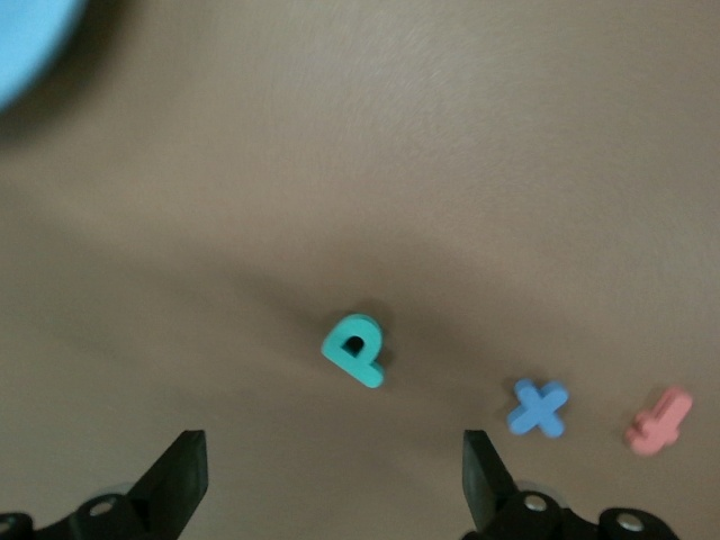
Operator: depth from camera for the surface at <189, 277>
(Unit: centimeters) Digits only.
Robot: 19.4
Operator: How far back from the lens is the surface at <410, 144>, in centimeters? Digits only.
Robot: 17.8
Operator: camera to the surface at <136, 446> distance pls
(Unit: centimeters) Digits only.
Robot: 21.6
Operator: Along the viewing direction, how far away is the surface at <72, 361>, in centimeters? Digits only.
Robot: 20.6
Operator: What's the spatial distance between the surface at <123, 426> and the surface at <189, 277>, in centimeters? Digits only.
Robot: 8.7
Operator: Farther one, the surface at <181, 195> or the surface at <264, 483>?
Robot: surface at <264, 483>
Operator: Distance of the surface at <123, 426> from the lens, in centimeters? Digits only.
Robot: 21.3
